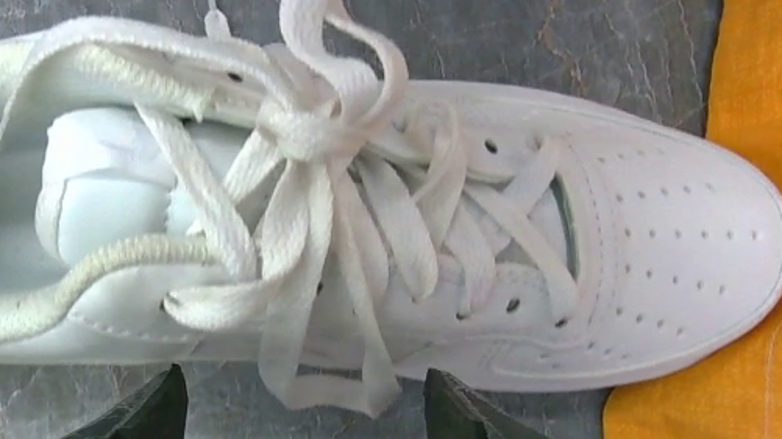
<question>Does the shoe come after or before the image centre in a left-to-right scan? Return JSON.</question>
<answer>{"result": "before"}</answer>
<question>Would the shoe get closer to the centre if the camera's view shifted right? Return JSON.</question>
<answer>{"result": "no"}</answer>
